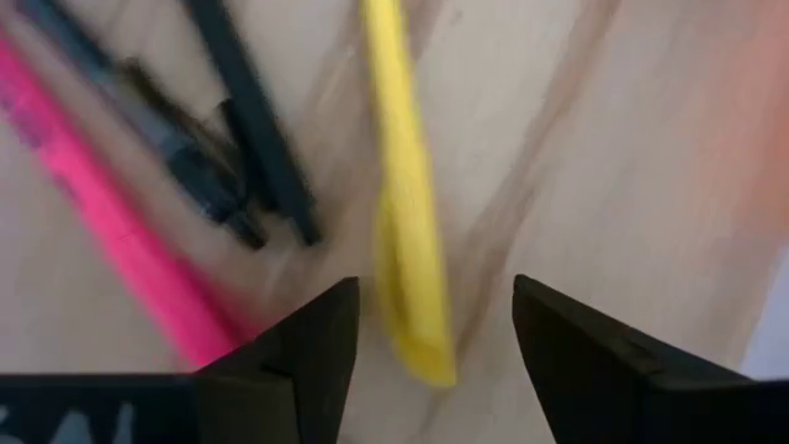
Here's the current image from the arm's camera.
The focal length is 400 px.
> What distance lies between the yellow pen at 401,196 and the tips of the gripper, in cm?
approximately 2.8 centimetres
